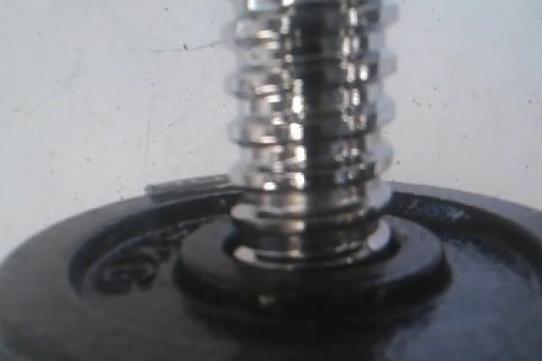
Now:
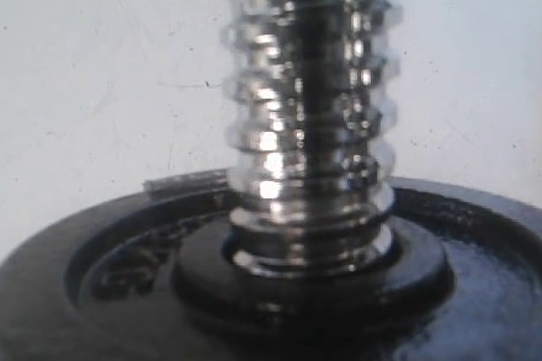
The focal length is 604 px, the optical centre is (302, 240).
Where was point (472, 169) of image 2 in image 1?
[482, 129]
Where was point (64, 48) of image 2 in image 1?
[28, 15]
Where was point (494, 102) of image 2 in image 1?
[505, 53]
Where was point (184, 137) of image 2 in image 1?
[163, 107]
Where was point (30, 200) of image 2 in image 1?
[0, 184]
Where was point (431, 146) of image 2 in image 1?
[436, 105]
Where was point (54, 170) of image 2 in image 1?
[25, 150]
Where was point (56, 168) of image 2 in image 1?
[26, 147]
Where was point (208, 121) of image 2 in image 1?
[189, 88]
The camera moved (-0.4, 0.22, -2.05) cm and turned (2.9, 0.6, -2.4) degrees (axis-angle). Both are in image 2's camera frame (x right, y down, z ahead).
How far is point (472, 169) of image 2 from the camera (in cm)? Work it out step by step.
In image 1: (482, 129)
Lens distortion: small
Without the rotation = (482, 129) rotated by (-2.9, -0.6, 2.4) degrees = (478, 168)
Shift in x = 478 - 472 = 6 px, too small to triangulate
Depth: about 22.5 cm
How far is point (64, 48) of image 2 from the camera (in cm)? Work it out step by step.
In image 1: (28, 15)
Lens distortion: small
Without the rotation = (28, 15) rotated by (-2.9, -0.6, 2.4) degrees = (34, 37)
Shift in x = 34 - 64 = -30 px
Pixels from centre = 34 - 302 = -268 px
Depth = (focal length * move right - pixels from centre * move ahead) / shift = (604 * (-0.4) - (-268) * (-2.05)) / (-30) = (-241.6 - 549.4) / (-30) = -791 / (-30) = 26.4 cm
